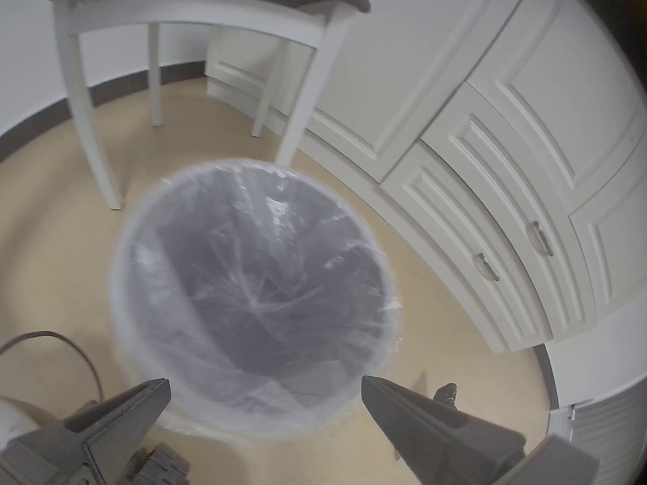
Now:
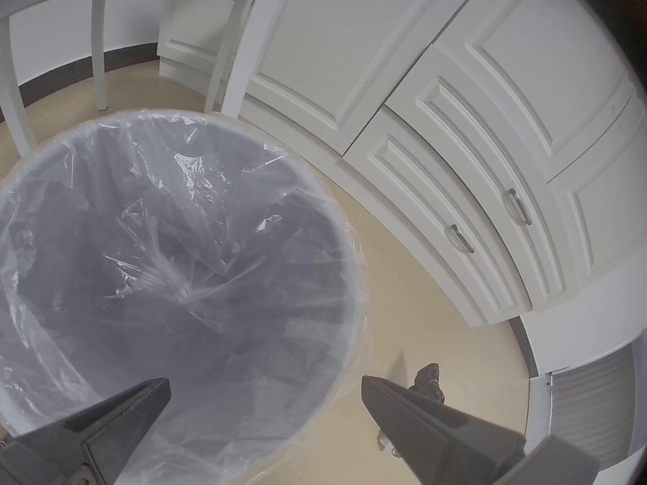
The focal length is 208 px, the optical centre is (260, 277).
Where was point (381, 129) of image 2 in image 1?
[416, 161]
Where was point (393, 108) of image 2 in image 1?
[427, 142]
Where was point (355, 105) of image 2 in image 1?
[393, 137]
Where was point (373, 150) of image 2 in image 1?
[408, 180]
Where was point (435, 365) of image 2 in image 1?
[453, 385]
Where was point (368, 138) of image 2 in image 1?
[405, 168]
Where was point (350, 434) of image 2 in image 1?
[369, 441]
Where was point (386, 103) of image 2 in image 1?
[421, 138]
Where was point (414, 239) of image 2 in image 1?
[443, 264]
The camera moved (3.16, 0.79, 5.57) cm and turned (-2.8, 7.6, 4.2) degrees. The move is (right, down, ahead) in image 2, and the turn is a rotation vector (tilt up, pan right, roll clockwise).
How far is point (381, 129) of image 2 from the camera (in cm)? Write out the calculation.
In image 1: (416, 161)
Lens distortion: too large to triangulate
Estimated depth ≈ 39.0 cm
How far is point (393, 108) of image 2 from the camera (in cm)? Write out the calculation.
In image 1: (427, 142)
Lens distortion: too large to triangulate
Estimated depth ≈ 33.4 cm
